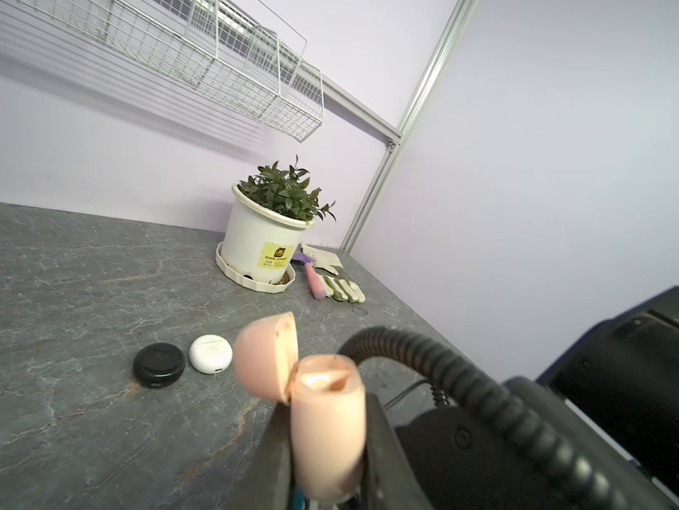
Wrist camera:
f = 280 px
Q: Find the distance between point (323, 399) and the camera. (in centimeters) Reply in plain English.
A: Looks like 6.9 centimeters.
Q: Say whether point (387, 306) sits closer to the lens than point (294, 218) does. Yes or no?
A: no
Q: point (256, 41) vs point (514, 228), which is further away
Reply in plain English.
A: Looks like point (514, 228).
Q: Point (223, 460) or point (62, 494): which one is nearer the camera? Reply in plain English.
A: Closer: point (62, 494)
